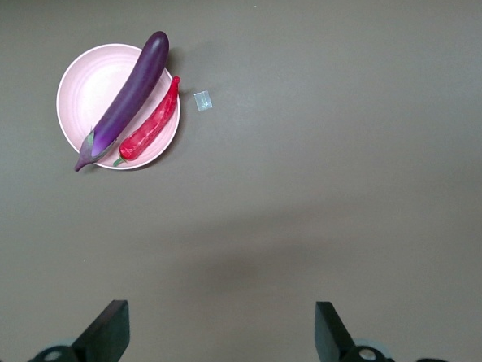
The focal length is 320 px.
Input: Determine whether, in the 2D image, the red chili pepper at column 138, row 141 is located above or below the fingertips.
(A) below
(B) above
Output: (B)
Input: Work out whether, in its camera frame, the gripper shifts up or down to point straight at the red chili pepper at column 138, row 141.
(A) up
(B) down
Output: (A)
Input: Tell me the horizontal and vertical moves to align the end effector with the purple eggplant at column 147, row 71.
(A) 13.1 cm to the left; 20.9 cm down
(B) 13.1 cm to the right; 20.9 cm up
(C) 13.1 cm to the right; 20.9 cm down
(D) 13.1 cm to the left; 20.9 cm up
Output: (D)
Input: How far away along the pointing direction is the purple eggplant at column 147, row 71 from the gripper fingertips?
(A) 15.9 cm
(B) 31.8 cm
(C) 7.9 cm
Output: (B)
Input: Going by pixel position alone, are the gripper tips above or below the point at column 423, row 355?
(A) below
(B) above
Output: (B)
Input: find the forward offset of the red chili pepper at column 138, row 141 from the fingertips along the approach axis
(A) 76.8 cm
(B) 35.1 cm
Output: (B)
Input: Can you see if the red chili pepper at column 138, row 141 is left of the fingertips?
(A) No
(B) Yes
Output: (B)
